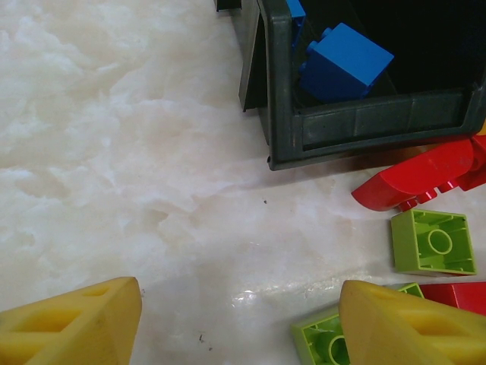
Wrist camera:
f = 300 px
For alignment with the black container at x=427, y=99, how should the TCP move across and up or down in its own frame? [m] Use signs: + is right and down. (0.095, -0.045)
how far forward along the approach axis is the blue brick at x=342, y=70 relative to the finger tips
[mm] 110
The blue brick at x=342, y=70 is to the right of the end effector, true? yes
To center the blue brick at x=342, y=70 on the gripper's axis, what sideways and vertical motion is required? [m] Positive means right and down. (0.057, -0.056)
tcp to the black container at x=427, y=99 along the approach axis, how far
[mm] 85
